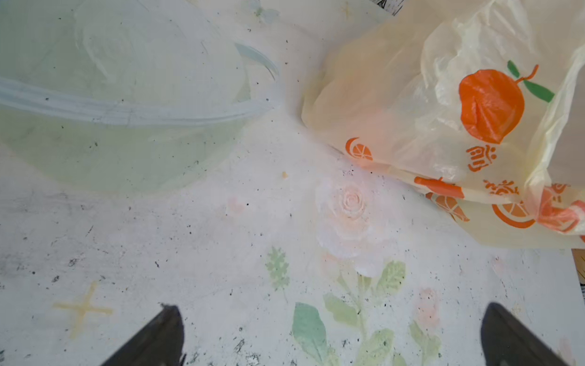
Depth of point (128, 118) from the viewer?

approximately 10.9 inches

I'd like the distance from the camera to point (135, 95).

approximately 11.1 inches

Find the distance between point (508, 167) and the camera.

approximately 9.0 inches

